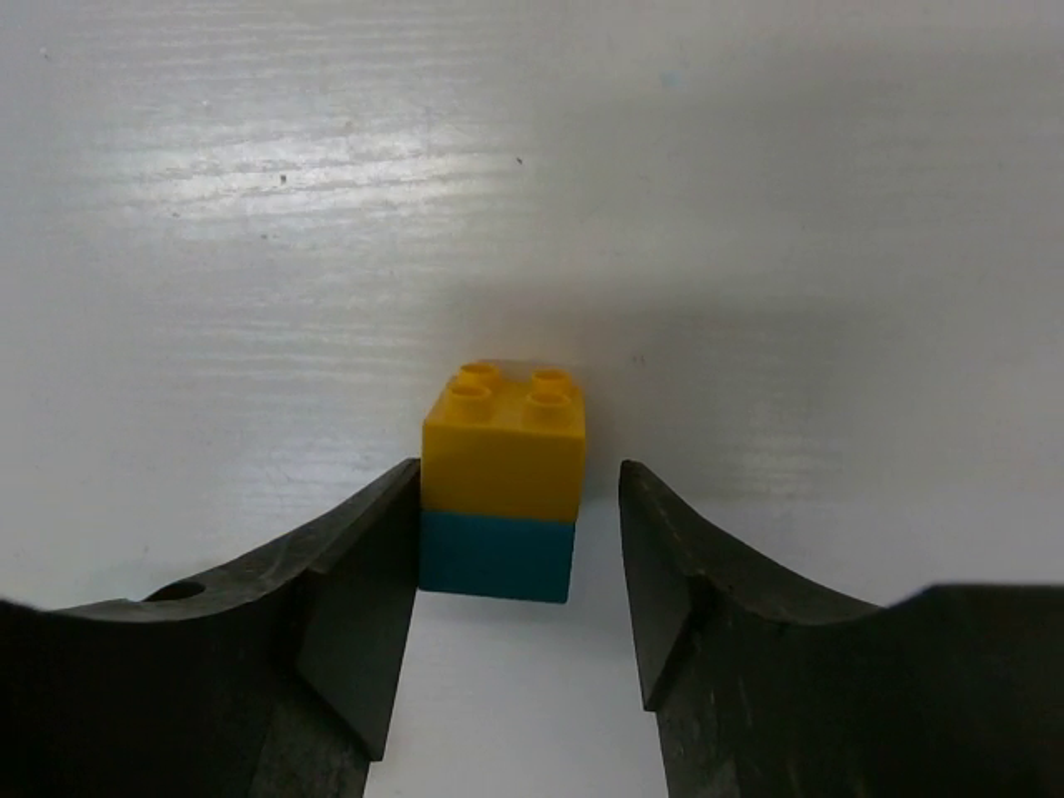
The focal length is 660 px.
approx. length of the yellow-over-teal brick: 50 millimeters.
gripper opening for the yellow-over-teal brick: 31 millimeters.
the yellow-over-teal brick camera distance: 126 millimeters.
